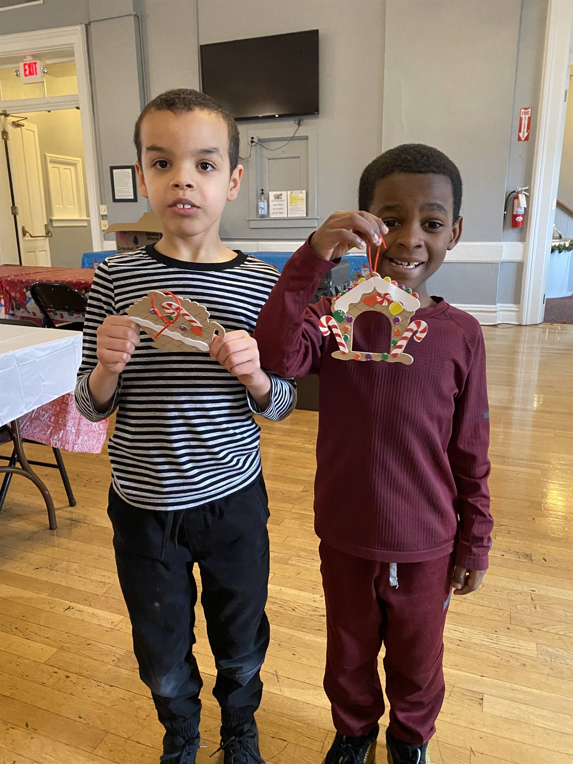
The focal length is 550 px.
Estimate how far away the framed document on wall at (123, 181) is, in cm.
579.7
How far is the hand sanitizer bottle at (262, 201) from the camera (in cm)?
553.9
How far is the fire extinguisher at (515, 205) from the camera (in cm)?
489.5
